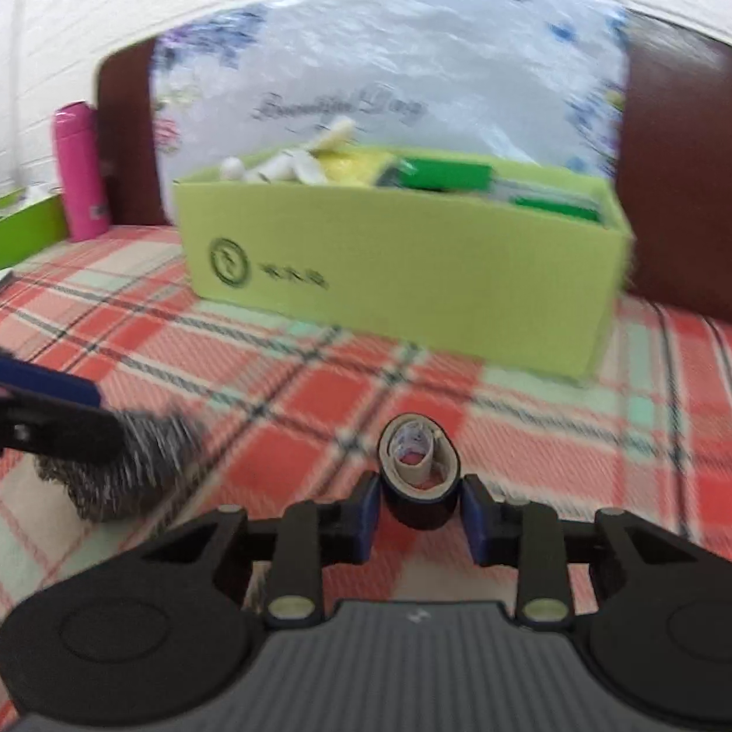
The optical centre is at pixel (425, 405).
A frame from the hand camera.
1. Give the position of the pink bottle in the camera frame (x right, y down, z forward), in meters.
-0.438, -0.274, 0.385
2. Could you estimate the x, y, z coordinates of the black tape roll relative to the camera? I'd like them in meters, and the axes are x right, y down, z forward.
0.003, 0.040, 0.132
